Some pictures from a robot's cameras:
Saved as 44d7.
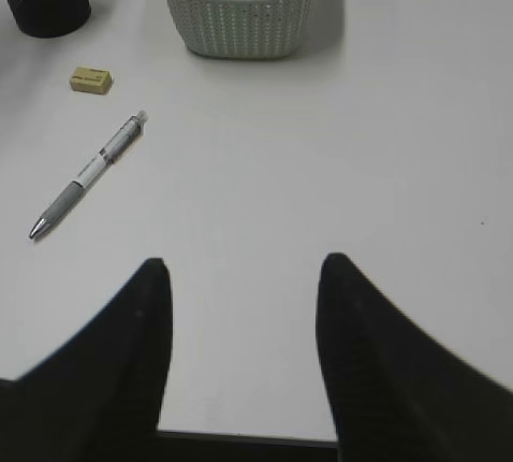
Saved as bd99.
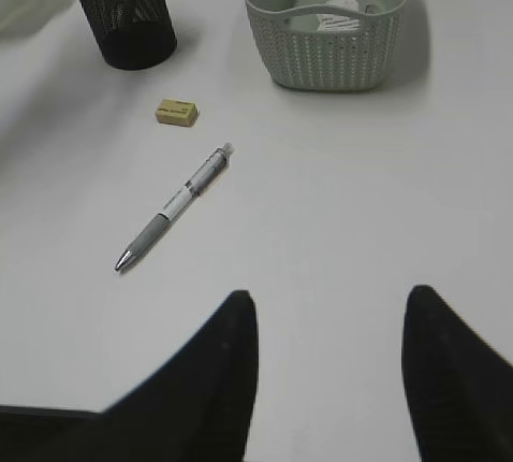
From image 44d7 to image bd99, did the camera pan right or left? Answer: left
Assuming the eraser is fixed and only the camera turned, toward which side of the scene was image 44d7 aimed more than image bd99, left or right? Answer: right
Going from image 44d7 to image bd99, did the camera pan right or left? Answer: left
